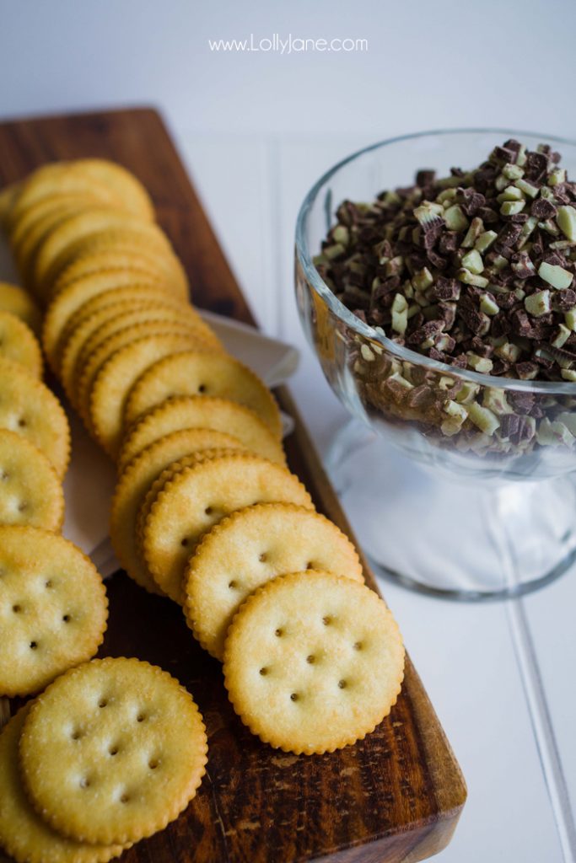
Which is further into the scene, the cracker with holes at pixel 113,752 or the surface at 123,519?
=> The surface at 123,519 sits farther back.
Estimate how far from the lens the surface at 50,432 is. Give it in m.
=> About 0.383 meters.
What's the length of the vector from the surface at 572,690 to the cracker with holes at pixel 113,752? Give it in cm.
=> Around 14.5 centimeters.
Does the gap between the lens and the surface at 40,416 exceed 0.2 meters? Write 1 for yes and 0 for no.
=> 1
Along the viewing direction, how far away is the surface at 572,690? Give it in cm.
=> Approximately 38.7 centimeters.
